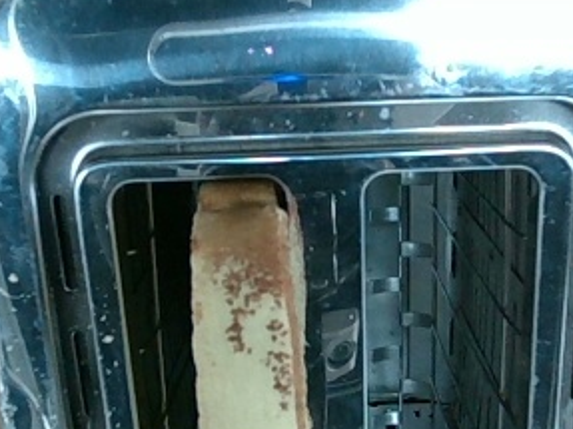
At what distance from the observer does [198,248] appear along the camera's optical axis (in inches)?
5.75

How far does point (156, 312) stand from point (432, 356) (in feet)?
0.63

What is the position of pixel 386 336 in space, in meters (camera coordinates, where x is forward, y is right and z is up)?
(0.345, 0.045, -0.055)

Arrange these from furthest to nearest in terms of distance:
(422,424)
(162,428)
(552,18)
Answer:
1. (422,424)
2. (162,428)
3. (552,18)

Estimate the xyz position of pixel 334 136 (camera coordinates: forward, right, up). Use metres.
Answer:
(0.151, 0.009, 0.015)

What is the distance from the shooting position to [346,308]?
165 mm

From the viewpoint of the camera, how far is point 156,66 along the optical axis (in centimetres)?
14.9

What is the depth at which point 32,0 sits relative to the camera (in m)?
0.15

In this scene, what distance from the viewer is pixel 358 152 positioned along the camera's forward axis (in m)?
0.15

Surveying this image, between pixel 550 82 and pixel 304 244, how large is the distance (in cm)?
5.8

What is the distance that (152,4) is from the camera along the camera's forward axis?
148 mm

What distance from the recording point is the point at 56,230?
0.531 feet

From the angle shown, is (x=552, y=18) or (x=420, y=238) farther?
(x=420, y=238)

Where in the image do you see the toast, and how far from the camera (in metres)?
(250, 412), 0.137 metres

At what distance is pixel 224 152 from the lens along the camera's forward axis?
6.04 inches

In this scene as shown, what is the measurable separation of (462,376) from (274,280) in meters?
0.18

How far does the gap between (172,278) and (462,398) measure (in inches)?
6.47

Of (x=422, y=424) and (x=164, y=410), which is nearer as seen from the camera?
(x=164, y=410)
